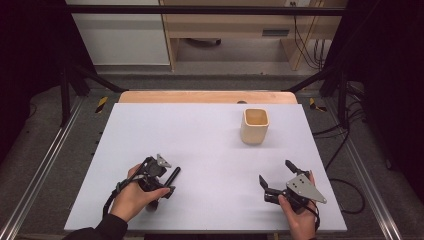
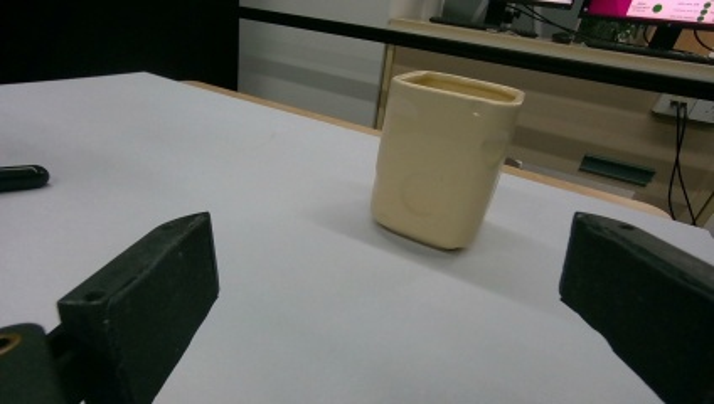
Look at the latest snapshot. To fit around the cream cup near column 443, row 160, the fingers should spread 7.8 cm.
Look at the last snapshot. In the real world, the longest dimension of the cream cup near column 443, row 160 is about 13.1 cm.
